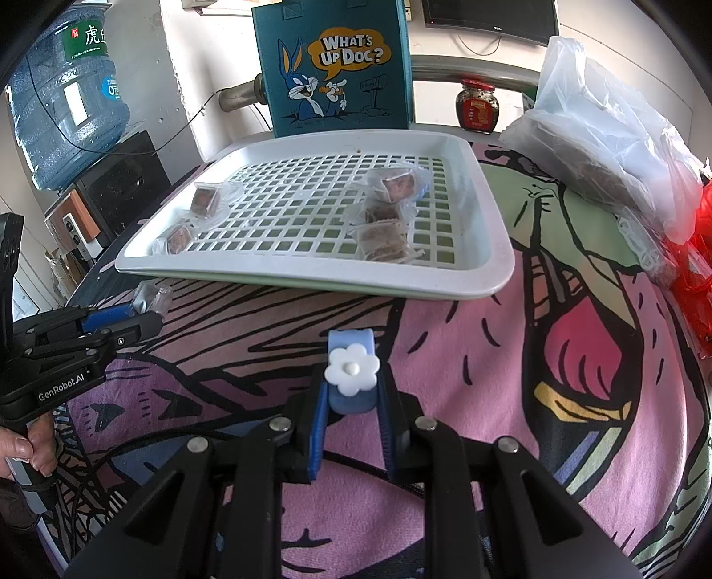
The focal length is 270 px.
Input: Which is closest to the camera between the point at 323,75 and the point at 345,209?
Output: the point at 345,209
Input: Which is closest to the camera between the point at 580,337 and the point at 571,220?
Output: the point at 580,337
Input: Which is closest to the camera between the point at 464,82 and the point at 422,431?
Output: the point at 422,431
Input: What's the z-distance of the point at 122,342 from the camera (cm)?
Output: 12.8 centimetres
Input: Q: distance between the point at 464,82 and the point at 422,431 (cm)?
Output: 53.0 centimetres
